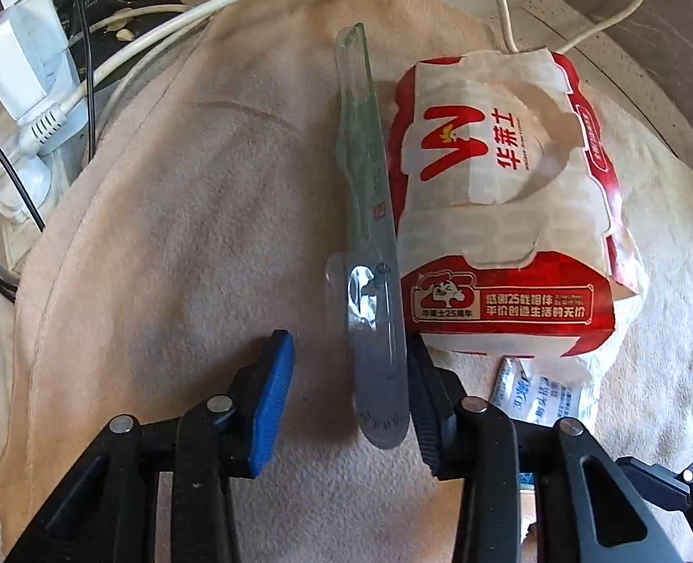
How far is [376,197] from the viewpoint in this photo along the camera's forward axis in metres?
0.116

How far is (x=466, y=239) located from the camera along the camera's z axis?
0.366 feet

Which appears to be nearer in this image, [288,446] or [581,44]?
[288,446]

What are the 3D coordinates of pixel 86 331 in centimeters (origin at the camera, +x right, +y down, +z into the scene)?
(-11.3, 2.4, 11.4)

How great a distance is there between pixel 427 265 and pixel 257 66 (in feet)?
0.497

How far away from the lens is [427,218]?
4.84 inches

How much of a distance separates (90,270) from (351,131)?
0.446ft

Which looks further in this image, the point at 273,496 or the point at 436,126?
the point at 436,126

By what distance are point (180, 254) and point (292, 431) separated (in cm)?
8.5

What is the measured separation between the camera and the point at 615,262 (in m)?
0.083

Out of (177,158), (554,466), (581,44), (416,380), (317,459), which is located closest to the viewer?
(554,466)

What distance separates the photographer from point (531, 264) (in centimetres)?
9.7

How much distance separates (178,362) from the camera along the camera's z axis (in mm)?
118

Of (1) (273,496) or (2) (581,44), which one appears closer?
(1) (273,496)

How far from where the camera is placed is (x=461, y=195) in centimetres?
11.7

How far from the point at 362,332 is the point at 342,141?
0.093 metres

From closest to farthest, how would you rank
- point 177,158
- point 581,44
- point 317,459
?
1. point 317,459
2. point 177,158
3. point 581,44

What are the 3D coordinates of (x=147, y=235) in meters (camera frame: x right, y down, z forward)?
(-0.088, -0.019, 0.129)

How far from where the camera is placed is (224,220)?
0.136 meters

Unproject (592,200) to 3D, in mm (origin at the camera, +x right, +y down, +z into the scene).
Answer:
(85, -26, 91)

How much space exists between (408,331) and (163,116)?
16.3 cm

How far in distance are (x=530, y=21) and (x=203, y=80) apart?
0.390 m

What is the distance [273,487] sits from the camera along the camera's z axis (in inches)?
4.28
